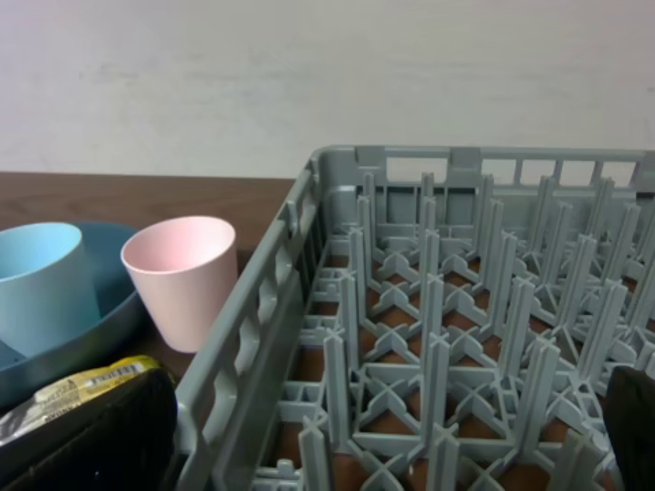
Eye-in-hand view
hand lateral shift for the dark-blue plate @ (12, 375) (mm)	left 220
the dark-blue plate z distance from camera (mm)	261
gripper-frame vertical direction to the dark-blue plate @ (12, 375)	down
